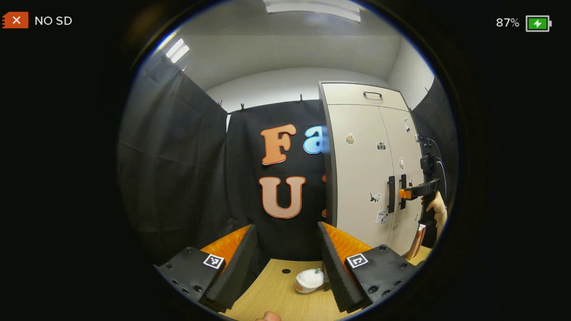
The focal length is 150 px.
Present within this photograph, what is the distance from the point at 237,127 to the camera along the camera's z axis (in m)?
1.22

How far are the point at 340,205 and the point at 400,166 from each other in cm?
28.3

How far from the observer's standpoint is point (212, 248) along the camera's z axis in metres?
0.09

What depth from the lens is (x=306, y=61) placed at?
6.254 feet

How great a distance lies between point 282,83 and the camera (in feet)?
6.54

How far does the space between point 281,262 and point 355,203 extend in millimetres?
791

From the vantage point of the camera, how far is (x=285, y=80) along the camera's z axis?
2001mm

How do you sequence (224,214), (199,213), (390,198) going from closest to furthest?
(390,198) < (199,213) < (224,214)

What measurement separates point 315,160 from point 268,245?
79.5 cm

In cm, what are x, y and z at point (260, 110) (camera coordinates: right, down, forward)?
(-21.8, -54.4, 121.9)

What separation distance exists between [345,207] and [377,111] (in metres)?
0.47

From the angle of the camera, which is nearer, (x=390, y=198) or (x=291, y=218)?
(x=390, y=198)

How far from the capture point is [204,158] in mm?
928

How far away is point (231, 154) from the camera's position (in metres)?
1.14

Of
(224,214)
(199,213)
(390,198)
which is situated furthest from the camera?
(224,214)

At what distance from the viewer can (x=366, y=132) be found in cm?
47.2

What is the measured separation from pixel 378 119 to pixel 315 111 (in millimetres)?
630

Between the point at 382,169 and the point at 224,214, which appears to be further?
the point at 224,214

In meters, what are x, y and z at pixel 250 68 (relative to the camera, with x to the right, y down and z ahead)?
(-0.649, -2.020, 2.065)

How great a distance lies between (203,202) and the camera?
0.84 meters

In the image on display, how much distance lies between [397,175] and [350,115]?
326mm

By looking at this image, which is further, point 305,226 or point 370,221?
point 305,226

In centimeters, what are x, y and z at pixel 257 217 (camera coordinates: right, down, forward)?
(-19.9, 46.3, 97.1)
